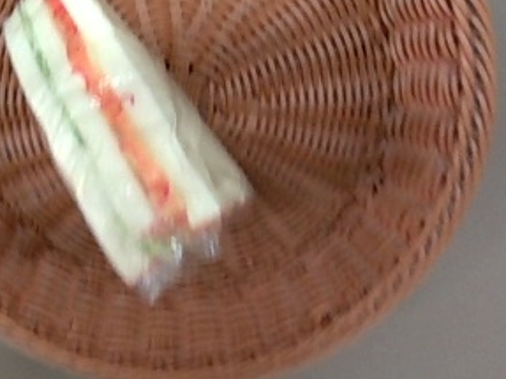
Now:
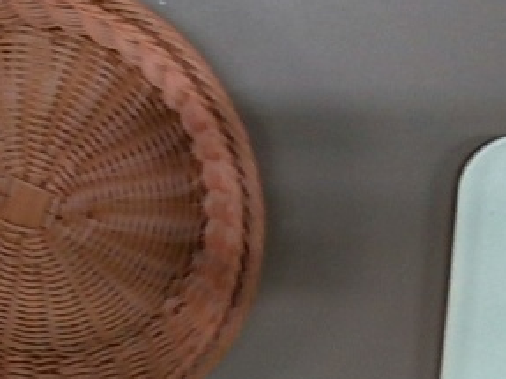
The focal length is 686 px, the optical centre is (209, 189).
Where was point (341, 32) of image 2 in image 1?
out of view
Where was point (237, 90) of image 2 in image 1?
out of view
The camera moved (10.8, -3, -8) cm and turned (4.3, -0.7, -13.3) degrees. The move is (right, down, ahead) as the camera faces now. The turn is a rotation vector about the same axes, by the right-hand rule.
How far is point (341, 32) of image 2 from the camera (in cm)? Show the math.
Same point in image 1: out of view, so can't triangulate
Estimated depth ≈ 40.7 cm
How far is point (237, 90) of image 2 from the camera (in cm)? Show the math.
Same point in image 1: out of view, so can't triangulate
Estimated depth ≈ 41.9 cm
